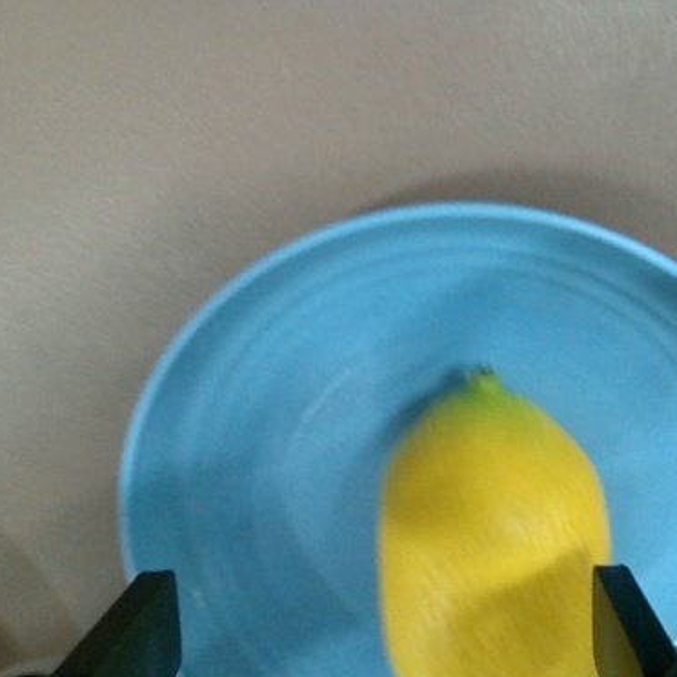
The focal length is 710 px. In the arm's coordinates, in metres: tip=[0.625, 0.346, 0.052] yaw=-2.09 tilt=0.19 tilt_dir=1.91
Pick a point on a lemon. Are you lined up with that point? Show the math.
Lemon: pixel (492, 537)
Where the gripper would land: (396, 546)
Error right in the picture ~ 0.024 m
Error up in the picture ~ 0.006 m
Picture right, in the arm's axes = (cos(yaw), sin(yaw)) = (cos(-2.09), sin(-2.09)) = (-0.496, -0.868)
Picture up, in the arm's axes = (-sin(yaw), cos(yaw)) = (0.868, -0.496)
Move = error right * picture right + error up * picture up = 0.024 * (-0.496, -0.868) + 0.006 * (0.868, -0.496) = (-0.007, -0.024) m
Goal = tip + move = (0.625, 0.346) + (-0.007, -0.024) = (0.618, 0.322) m
Length of the move = sqrt((-0.007)**2 + (-0.024)**2) = 0.025 m
Lined up (within 0.02 m)? 0.025 >= 0.02, so no
